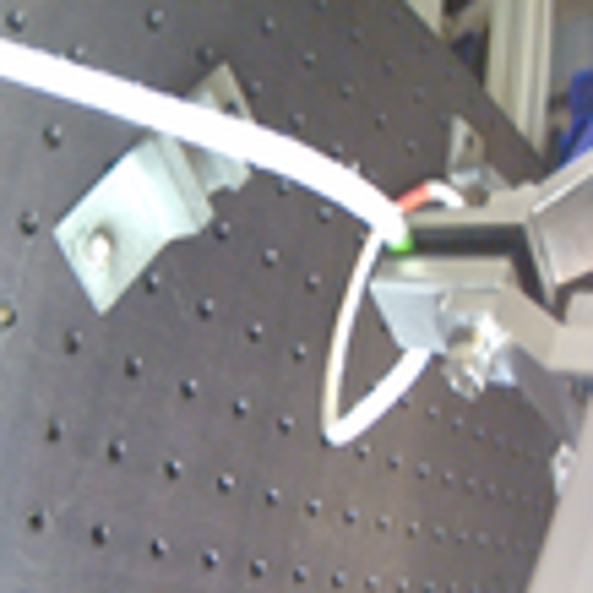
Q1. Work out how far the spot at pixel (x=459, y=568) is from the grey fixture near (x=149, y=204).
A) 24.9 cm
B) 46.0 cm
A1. A

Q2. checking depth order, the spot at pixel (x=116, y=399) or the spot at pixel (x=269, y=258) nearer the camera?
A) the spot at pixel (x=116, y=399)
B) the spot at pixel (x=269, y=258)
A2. A

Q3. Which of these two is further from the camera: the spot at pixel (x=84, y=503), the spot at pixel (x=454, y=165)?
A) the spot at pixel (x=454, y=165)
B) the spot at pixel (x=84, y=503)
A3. A

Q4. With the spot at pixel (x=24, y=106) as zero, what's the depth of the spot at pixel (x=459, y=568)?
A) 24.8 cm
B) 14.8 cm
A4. B

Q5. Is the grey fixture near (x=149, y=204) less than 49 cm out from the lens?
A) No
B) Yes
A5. B

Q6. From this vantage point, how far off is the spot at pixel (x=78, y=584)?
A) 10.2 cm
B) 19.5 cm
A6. B

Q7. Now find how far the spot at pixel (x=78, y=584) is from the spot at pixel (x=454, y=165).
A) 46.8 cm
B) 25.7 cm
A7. B

